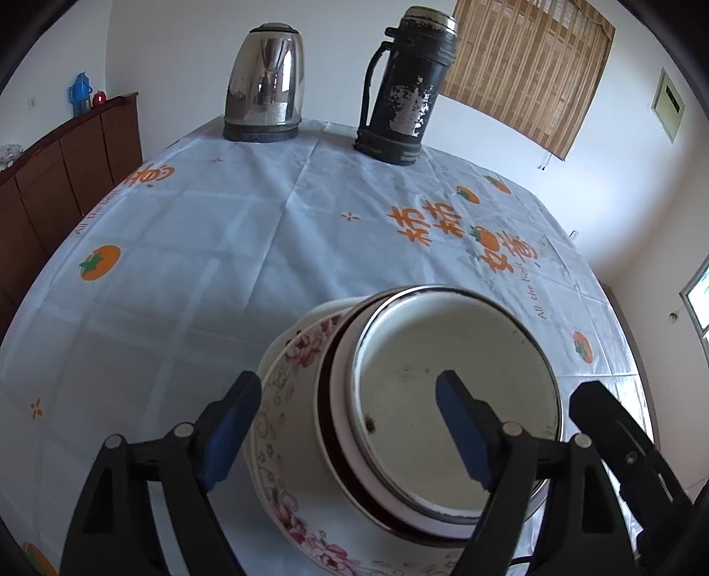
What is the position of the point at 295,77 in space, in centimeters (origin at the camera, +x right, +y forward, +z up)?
(-9.5, 37.3, 42.5)

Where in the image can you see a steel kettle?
(266,88)

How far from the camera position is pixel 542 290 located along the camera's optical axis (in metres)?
0.323

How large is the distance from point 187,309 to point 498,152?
2.050 meters

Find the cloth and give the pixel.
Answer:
(200, 266)

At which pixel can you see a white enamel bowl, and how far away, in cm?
(421,345), 14.3 cm

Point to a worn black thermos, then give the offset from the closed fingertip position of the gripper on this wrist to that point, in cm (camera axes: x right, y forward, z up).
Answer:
(408, 88), offset (10.6, 21.6, 40.1)

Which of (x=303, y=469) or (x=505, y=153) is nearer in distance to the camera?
(x=303, y=469)

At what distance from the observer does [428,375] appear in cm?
14.9

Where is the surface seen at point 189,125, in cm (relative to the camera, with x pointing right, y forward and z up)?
(-117.3, 144.9, 132.7)

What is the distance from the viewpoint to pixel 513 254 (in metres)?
0.361

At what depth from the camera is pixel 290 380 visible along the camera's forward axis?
0.144 metres

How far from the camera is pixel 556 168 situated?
4.665 ft

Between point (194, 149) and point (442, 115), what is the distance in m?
1.625

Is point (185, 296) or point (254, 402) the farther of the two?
point (185, 296)

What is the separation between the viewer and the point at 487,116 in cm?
130.1

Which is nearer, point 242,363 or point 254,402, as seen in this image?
point 254,402

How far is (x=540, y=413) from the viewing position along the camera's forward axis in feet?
0.326

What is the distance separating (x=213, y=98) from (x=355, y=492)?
2.138 m

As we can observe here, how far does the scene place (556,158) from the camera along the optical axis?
4.470 feet

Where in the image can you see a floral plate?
(283, 442)

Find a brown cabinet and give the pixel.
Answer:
[67, 167]

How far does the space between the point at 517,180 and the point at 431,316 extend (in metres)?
2.143
